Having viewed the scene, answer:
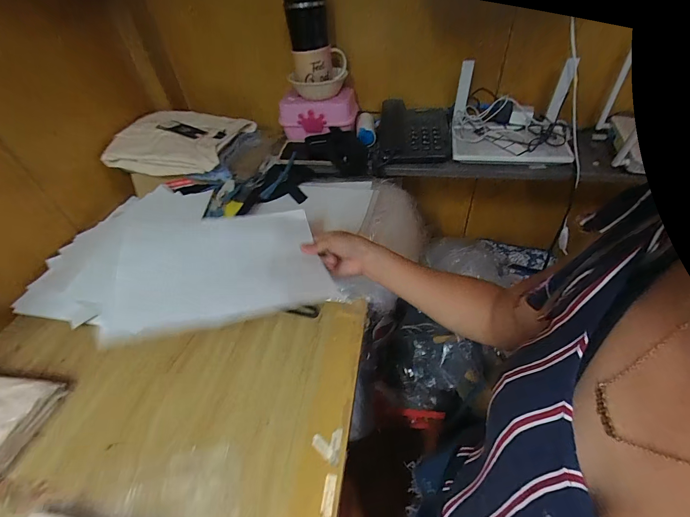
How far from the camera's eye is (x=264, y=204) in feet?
2.23

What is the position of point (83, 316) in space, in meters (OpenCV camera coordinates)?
(-0.427, 0.095, 0.531)

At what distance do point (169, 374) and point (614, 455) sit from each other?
47.6 centimetres

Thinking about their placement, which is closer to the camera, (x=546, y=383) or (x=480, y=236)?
(x=546, y=383)

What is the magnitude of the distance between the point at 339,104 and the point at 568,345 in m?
0.71

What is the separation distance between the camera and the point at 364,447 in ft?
3.52

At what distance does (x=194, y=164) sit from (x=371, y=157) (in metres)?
0.37

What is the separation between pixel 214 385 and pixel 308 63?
64.1cm

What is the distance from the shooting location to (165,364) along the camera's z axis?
454 millimetres

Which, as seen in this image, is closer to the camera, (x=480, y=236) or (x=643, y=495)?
(x=643, y=495)

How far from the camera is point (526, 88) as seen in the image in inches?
30.61

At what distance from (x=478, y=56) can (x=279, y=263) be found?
23.43 inches

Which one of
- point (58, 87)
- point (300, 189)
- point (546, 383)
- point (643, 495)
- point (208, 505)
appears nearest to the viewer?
point (643, 495)

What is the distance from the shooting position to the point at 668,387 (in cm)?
15.8

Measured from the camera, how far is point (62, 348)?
1.679 ft

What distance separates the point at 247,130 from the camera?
79.5cm

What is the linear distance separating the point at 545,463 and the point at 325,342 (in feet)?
1.09

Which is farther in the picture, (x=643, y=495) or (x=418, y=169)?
(x=418, y=169)

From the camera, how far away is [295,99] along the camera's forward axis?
0.73 m

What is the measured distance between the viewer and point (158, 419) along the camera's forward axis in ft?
1.37

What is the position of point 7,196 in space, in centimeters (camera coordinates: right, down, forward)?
(-60.4, -11.1, 58.1)

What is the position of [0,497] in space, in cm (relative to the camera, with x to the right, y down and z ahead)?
(-39.9, 27.8, 37.6)

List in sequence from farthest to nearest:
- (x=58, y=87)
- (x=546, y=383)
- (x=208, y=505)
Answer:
(x=58, y=87) → (x=208, y=505) → (x=546, y=383)
